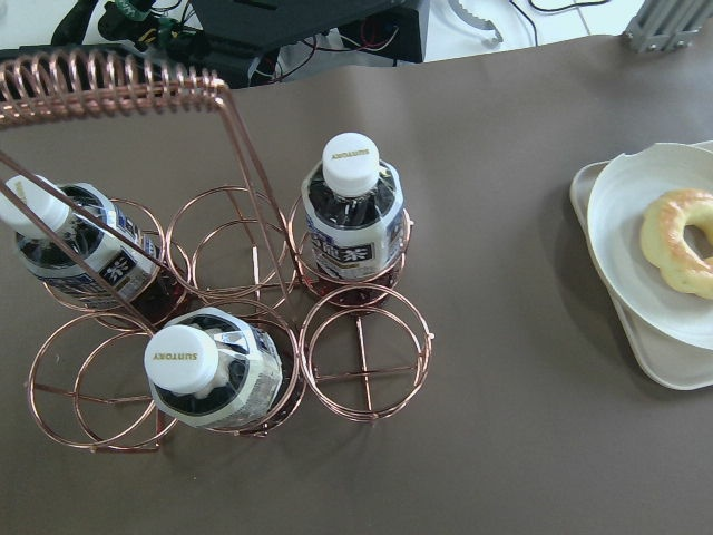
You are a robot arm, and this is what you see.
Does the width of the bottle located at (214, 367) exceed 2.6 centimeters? Yes
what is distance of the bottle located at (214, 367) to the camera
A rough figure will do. 10 inches
